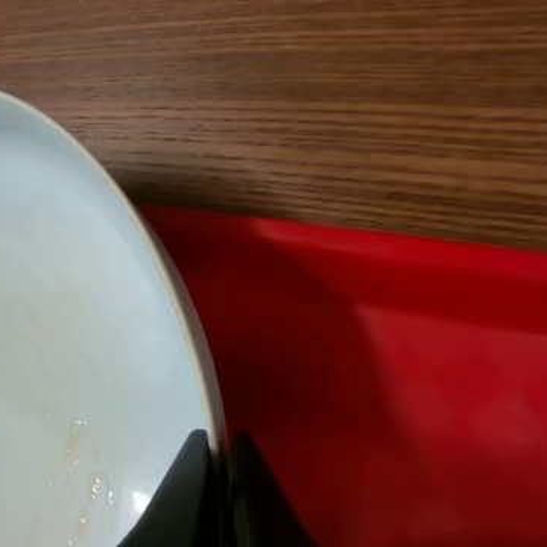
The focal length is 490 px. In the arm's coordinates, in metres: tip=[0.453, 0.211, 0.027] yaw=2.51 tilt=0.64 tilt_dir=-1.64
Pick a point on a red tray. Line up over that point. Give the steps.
Red tray: pixel (465, 382)
Going straight down, the gripper lands at: (266, 421)
Error right in the picture ≈ 0.045 m
Error up in the picture ≈ 0.012 m
Picture right, in the arm's axes = (cos(yaw), sin(yaw)) = (cos(2.51), sin(2.51)) = (-0.807, 0.590)
Picture up, in the arm's axes = (-sin(yaw), cos(yaw)) = (-0.590, -0.807)
Move = error right × picture right + error up × picture up = 0.045 × (-0.807, 0.590) + 0.012 × (-0.590, -0.807) = (-0.043, 0.017) m
Target = tip + move = (0.453, 0.211) + (-0.043, 0.017) = (0.410, 0.228) m
Distance to move = √((-0.043)² + 0.017²) = 0.046 m
Lined up to begin with (within 0.02 m)? 0.046 ≥ 0.02, so no
